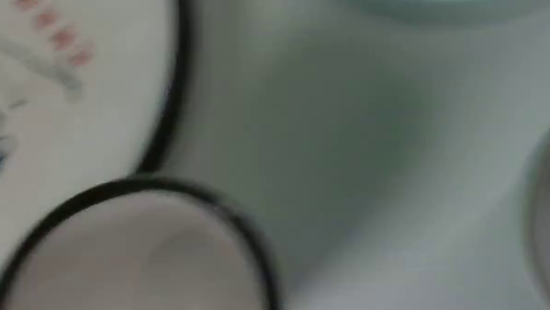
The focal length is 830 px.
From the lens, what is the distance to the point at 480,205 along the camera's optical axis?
0.286 meters

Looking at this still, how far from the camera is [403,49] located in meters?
0.290

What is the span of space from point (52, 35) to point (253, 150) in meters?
0.080

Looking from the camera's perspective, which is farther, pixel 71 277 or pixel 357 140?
pixel 357 140

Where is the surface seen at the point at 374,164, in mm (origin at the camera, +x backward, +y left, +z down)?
(-291, -35, 3)

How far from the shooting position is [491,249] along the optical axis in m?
0.285

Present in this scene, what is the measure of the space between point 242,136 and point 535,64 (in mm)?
107

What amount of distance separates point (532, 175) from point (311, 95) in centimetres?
8.3

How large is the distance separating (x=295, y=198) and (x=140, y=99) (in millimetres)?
63

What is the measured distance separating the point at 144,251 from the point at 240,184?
4.8cm

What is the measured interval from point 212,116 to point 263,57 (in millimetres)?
28

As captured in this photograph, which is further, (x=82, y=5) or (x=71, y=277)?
(x=82, y=5)

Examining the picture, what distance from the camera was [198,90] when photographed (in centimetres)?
30.0

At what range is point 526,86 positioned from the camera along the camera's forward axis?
28.4 cm

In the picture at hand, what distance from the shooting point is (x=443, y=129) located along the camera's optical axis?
288mm

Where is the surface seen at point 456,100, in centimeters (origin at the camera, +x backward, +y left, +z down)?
(-28.7, -6.4, -1.9)

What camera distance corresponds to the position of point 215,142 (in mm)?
299

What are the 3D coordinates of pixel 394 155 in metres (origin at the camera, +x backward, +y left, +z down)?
(-0.290, -0.042, 0.000)

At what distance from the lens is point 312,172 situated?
294 millimetres

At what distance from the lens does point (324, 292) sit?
293 millimetres
